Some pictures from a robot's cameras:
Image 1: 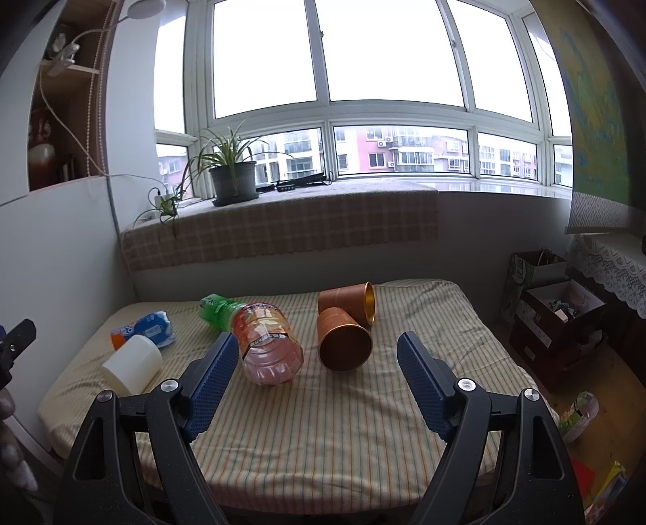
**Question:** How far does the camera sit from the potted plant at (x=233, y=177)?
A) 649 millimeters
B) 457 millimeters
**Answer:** A) 649 millimeters

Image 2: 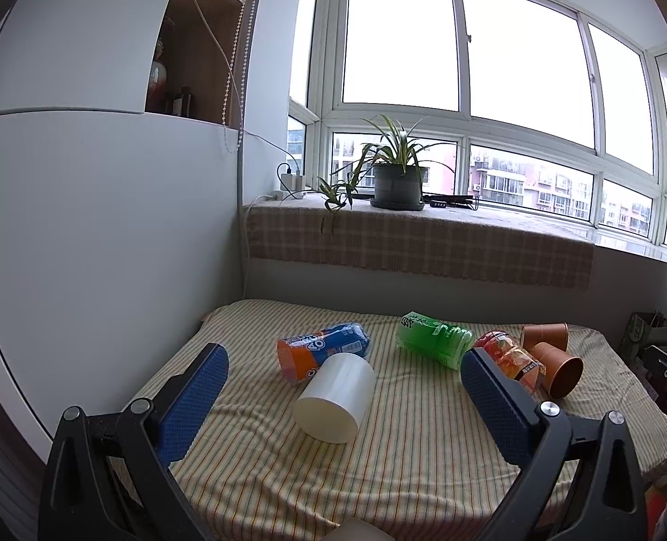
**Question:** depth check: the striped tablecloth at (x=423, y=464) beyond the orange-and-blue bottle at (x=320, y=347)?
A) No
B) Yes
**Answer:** A) No

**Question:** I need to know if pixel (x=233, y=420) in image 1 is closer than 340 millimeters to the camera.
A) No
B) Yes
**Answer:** B) Yes

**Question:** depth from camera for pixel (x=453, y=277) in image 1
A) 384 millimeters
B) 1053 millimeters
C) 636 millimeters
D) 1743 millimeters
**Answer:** C) 636 millimeters

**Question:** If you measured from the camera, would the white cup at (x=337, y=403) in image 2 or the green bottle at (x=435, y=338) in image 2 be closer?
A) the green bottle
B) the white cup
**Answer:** B) the white cup

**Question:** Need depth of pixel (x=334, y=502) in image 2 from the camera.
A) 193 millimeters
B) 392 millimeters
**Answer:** A) 193 millimeters

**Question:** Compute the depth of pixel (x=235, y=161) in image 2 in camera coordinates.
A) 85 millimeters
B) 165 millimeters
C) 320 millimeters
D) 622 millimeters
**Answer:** D) 622 millimeters

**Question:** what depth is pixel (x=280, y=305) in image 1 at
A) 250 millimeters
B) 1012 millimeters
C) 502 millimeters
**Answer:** C) 502 millimeters

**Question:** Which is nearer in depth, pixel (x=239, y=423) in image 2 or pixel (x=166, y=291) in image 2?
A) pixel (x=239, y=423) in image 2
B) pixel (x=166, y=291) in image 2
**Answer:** A) pixel (x=239, y=423) in image 2

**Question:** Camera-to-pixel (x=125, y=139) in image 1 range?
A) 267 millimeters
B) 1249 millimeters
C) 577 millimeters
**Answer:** C) 577 millimeters

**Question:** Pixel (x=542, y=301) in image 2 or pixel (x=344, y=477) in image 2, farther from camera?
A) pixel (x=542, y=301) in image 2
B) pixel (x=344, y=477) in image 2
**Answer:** A) pixel (x=542, y=301) in image 2

